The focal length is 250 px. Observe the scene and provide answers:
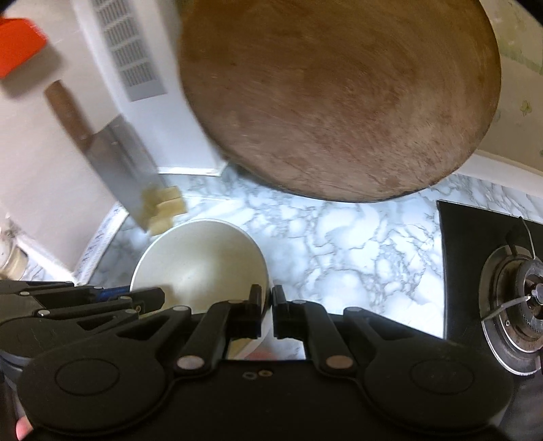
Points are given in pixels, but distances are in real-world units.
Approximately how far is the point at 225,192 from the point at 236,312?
0.339 metres

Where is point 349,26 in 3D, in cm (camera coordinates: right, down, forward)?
(7.6, -18.9, 16.8)

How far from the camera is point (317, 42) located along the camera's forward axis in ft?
0.626

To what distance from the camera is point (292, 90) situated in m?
0.246

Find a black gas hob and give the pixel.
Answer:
(502, 288)

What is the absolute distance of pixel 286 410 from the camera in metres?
0.042

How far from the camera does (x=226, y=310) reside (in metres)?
0.094

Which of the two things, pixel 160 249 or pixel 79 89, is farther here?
pixel 79 89

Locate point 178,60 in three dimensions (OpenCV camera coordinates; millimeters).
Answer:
(-103, -198, 232)

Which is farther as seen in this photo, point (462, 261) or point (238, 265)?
point (462, 261)

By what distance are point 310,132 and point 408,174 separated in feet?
0.478

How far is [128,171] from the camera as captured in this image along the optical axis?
0.359 metres

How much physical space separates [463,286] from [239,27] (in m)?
0.407

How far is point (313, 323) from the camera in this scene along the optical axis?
8.2 cm

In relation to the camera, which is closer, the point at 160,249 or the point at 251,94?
the point at 160,249

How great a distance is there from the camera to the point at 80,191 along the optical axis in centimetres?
29.6

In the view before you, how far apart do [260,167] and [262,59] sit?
0.545 ft

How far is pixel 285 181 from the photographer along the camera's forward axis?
37.4cm
